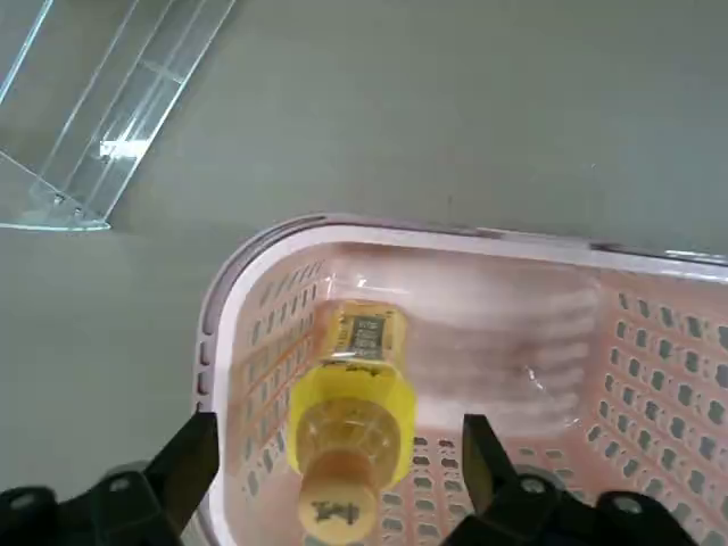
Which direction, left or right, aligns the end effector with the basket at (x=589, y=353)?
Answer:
right
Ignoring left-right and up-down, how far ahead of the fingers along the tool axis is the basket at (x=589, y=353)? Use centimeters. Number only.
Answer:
20.3
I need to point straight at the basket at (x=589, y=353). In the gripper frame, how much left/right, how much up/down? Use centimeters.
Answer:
right 18.8; down 3.5
